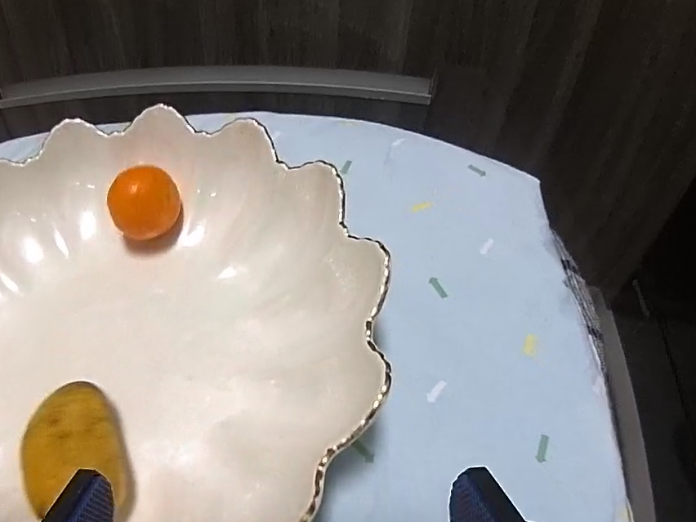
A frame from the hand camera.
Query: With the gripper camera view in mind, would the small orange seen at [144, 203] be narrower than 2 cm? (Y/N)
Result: N
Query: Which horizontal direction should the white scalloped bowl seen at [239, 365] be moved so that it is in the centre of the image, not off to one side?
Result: Right
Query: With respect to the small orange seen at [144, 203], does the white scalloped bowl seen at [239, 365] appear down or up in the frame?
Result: Down
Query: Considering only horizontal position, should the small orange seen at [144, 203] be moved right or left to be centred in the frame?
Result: Right
